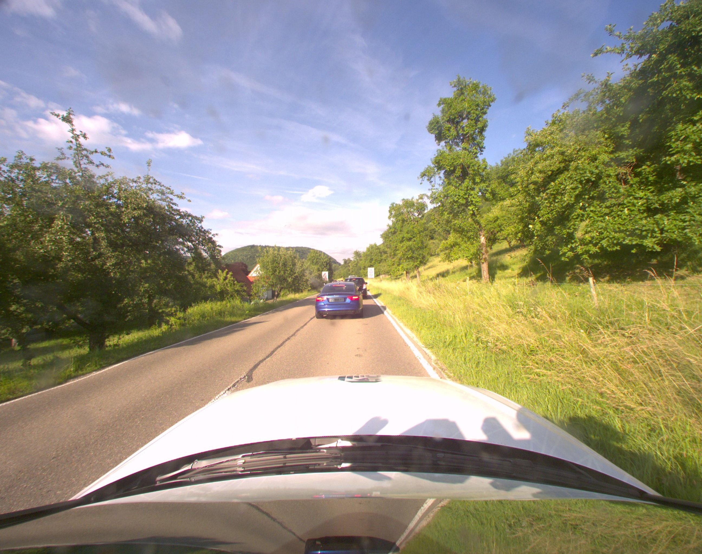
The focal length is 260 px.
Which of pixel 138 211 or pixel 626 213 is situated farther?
pixel 138 211

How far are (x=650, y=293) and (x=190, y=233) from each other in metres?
15.0

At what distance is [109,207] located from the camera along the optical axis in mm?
9066

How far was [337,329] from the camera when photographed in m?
7.96

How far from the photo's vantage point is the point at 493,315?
646cm

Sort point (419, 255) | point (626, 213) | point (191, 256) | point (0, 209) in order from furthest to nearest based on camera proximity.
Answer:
1. point (419, 255)
2. point (191, 256)
3. point (0, 209)
4. point (626, 213)

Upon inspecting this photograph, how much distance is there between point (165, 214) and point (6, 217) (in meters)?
4.28

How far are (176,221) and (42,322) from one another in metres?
5.31

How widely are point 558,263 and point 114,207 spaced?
1829cm

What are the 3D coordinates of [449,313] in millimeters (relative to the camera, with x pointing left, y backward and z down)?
(-2771, -7730, 1109)

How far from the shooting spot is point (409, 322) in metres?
8.27

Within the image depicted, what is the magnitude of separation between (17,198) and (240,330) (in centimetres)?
731

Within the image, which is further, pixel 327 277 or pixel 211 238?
pixel 327 277

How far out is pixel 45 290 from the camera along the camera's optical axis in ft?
27.9

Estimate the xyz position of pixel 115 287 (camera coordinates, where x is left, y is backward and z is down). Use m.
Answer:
(8.29, -9.07, 0.40)

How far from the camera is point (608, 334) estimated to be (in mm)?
3950

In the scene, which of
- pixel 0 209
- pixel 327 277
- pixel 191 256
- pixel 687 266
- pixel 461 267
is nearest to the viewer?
pixel 687 266

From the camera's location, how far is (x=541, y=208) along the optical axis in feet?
24.4

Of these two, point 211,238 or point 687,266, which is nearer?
point 687,266

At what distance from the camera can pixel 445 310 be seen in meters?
9.23

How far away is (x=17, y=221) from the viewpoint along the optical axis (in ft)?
27.4

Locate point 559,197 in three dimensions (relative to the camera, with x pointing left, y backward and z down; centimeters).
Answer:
(-559, -719, -211)

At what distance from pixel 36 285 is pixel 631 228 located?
1640 cm
